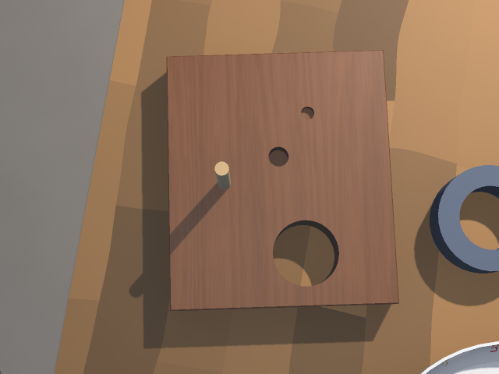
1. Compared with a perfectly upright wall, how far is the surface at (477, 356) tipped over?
49°.
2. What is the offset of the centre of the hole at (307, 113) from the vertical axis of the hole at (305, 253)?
7.1 centimetres.
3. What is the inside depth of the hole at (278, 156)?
0.9 centimetres.
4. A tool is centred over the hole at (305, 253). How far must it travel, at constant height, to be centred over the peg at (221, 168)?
5.3 centimetres.
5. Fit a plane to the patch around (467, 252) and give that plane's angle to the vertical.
90°.
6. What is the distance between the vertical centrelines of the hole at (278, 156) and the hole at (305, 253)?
5.0 centimetres.
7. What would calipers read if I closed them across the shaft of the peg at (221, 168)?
0.6 centimetres.
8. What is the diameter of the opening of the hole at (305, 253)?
3.2 centimetres.
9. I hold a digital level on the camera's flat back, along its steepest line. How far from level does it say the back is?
9°.
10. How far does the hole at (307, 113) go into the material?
0.3 centimetres.
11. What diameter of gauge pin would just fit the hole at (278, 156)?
1.0 centimetres.
